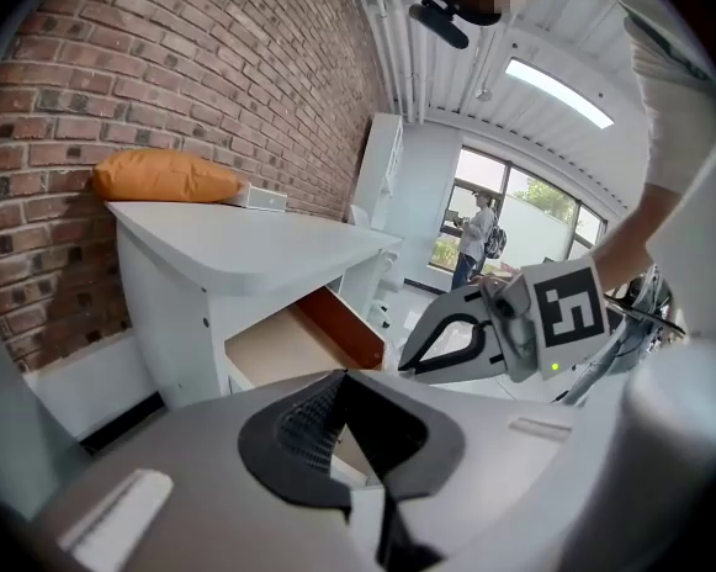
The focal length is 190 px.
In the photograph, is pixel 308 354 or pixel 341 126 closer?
pixel 308 354

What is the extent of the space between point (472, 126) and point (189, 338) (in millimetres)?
3823

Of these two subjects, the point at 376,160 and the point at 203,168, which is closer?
the point at 203,168

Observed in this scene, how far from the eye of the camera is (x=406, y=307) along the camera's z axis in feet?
7.27

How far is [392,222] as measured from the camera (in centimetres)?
297.1

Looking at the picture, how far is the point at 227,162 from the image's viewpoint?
51.4 cm

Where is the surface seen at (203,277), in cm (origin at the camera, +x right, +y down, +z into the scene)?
(-7.2, -0.4, 7.2)

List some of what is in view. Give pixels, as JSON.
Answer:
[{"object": "orange cushion", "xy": [166, 179]}, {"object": "red brick wall", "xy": [142, 93]}]

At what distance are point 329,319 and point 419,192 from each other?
2990 mm

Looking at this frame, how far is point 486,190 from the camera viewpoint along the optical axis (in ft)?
8.96

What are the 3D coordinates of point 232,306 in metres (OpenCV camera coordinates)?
(-0.106, 0.018, 0.138)

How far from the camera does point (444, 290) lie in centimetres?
315.5

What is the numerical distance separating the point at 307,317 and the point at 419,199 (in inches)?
117.28

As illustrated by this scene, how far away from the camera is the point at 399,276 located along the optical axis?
1550 millimetres

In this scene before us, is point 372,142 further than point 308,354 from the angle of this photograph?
Yes

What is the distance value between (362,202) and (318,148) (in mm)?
791

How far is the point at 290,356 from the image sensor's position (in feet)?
1.14

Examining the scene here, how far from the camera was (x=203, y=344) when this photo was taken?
0.14 meters
